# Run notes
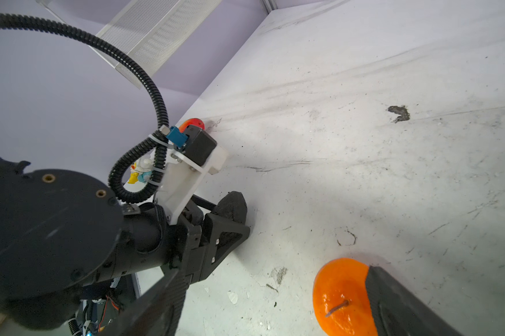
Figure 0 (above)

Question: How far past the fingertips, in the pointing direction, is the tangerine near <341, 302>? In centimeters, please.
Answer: 3

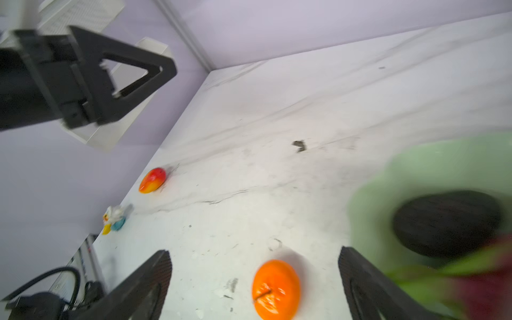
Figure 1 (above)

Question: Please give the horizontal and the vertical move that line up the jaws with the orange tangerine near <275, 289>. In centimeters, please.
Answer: 3 right, then 14 down

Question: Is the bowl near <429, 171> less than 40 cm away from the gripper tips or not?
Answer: Yes

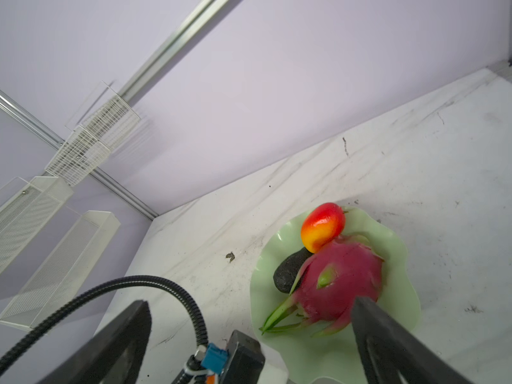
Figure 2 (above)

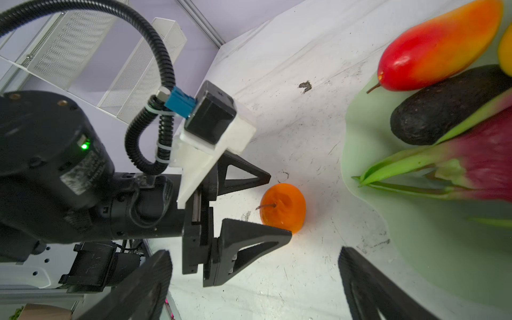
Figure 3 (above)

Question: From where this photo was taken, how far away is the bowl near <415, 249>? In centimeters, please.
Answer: 12

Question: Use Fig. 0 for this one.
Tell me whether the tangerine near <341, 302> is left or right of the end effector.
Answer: right

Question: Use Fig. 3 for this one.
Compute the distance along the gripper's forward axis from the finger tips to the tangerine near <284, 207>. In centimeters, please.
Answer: 11

